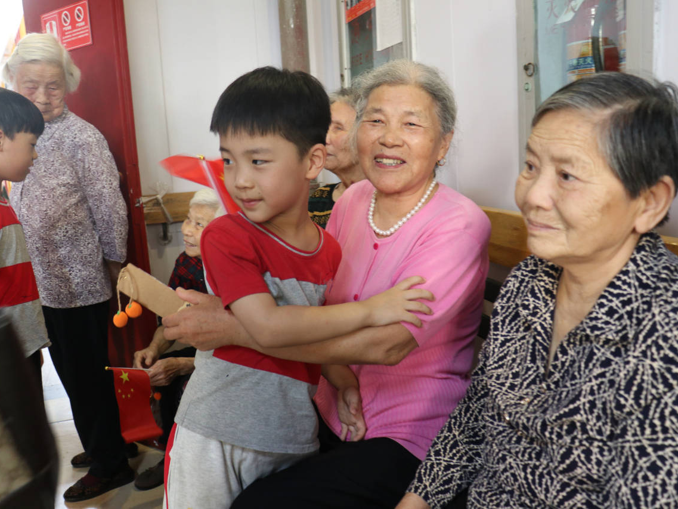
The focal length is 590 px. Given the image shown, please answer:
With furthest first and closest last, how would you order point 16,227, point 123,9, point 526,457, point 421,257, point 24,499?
point 123,9, point 16,227, point 421,257, point 526,457, point 24,499

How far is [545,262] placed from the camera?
3.82ft

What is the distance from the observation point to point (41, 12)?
3.81 meters

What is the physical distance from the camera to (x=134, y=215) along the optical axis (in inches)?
137

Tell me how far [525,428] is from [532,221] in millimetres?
371

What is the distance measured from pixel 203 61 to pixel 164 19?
345 mm

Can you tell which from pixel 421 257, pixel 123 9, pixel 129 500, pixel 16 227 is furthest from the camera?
pixel 123 9

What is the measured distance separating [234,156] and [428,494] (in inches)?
32.6

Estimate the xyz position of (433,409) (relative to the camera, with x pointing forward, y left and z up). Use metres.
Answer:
(1.45, -0.24, -0.38)

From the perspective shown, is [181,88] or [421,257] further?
[181,88]

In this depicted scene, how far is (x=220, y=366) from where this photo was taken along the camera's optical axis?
1313 mm

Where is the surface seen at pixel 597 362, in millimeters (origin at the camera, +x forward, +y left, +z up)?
(943, -420, -175)

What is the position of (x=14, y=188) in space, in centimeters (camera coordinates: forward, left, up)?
(282, 154, 31)

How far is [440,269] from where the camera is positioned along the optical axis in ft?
4.48

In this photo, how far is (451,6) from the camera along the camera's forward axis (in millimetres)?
2112

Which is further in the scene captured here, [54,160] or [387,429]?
[54,160]

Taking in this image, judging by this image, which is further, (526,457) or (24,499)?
(526,457)

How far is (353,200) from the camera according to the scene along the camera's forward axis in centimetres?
177

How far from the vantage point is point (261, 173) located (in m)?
1.23

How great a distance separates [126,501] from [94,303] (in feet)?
3.07

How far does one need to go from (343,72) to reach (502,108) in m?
1.68

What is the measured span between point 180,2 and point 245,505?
3511 millimetres

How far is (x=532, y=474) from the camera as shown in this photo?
1024 mm
